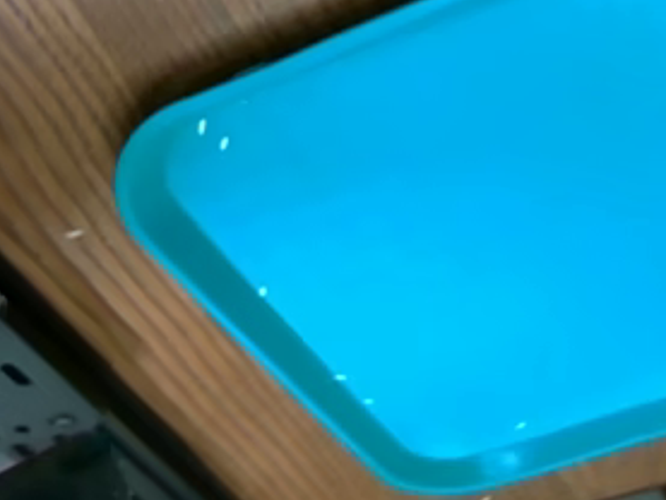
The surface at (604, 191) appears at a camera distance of 30.1 cm.
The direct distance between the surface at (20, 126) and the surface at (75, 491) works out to 22.1 cm.
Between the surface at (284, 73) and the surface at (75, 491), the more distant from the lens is the surface at (284, 73).
